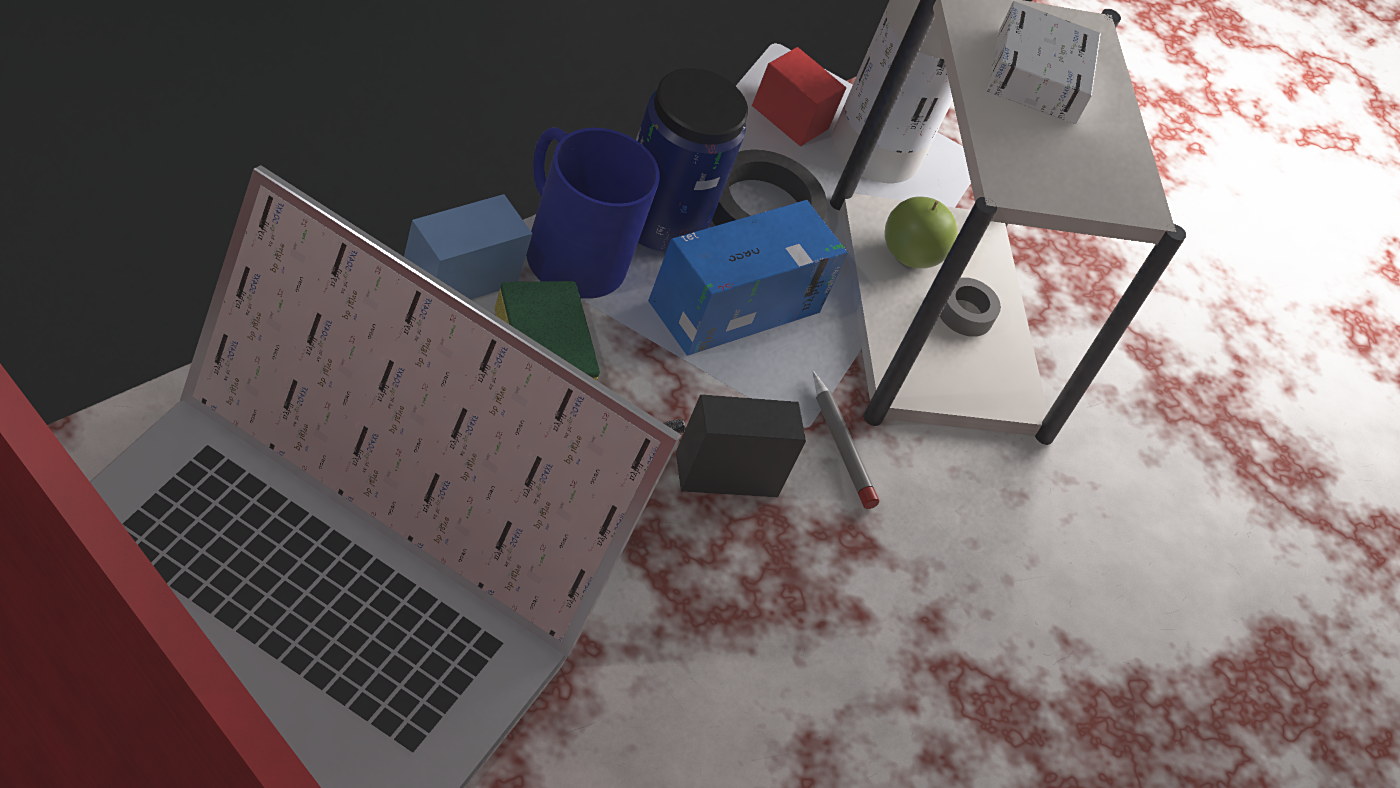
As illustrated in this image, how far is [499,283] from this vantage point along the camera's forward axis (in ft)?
5.44

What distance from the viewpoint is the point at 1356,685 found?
1647 mm

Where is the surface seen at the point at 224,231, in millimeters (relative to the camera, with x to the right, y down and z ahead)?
(-623, -213, 2667)

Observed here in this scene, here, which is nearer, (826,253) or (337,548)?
(337,548)

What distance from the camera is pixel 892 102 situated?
68.37 inches

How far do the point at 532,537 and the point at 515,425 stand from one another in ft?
0.28

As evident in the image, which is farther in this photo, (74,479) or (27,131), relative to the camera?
(27,131)

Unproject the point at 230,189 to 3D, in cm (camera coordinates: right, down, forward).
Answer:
(-62.7, -27.3, 271.5)

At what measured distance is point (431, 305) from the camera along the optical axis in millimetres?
1371

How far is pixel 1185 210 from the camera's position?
196.7 cm

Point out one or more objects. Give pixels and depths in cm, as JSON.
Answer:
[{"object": "jar", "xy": [690, 150], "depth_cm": 164.6}, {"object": "box", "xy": [1044, 62], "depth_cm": 157.1}]

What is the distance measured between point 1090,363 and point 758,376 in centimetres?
27.0

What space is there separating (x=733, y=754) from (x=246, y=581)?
0.36 metres

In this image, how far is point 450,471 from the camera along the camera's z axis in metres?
1.42

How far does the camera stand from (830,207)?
6.022ft

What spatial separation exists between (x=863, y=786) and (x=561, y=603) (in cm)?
25.6

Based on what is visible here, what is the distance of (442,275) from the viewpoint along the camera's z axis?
1603 mm

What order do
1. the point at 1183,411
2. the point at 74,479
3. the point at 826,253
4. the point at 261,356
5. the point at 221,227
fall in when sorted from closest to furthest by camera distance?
1. the point at 74,479
2. the point at 261,356
3. the point at 826,253
4. the point at 1183,411
5. the point at 221,227
